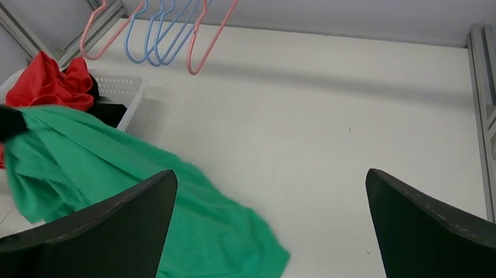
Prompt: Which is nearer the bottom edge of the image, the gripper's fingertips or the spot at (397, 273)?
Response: the spot at (397, 273)

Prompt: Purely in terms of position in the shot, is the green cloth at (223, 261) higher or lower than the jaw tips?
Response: lower

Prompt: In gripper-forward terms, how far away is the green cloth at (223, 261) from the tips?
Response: ~8.5 cm

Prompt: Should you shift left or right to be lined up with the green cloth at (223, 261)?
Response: left

